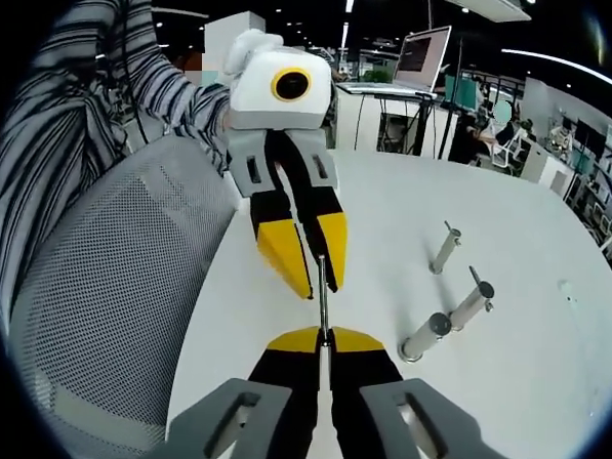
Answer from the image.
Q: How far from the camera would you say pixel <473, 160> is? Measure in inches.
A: ~67.9 in
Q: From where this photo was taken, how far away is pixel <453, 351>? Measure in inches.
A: ~6.0 in
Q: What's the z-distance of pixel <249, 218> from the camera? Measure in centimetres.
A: ~31.8 cm
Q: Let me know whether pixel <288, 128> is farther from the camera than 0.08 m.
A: yep
